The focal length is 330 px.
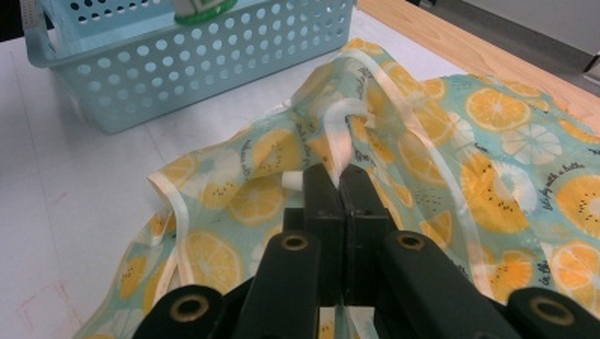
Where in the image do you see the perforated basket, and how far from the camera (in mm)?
[210,65], 300 mm

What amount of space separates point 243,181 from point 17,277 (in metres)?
0.17

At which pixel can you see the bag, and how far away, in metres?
[526, 149], 0.254 metres

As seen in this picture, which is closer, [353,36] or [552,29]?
[353,36]

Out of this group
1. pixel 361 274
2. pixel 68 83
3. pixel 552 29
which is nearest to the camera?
pixel 361 274

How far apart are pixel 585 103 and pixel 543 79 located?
0.05 m

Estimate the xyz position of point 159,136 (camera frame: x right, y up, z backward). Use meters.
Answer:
(-0.128, 0.030, -0.297)

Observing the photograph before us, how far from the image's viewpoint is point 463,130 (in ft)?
0.90

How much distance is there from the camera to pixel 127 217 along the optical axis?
246mm

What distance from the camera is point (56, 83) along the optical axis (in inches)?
13.82

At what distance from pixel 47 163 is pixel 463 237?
32.7cm

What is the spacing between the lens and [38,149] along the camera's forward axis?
0.29 metres

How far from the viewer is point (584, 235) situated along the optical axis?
21.3 centimetres

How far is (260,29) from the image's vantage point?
0.989 ft

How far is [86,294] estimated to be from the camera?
211 mm

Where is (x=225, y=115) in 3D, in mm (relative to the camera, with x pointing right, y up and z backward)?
(-71, 51, -311)

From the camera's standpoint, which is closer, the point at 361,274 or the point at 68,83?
the point at 361,274

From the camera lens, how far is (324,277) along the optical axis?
8.0 centimetres

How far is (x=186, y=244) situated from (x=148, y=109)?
0.15 metres
